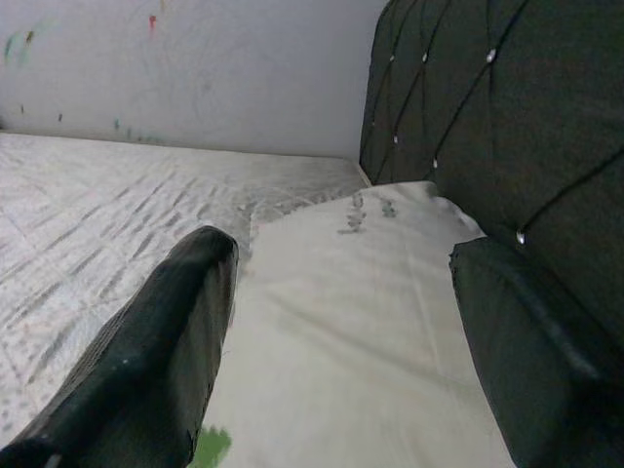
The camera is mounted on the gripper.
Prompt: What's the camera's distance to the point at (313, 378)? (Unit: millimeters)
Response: 267 mm

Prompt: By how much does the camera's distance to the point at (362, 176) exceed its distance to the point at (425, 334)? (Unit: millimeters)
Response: 918 mm

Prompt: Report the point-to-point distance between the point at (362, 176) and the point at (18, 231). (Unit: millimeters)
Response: 846 mm

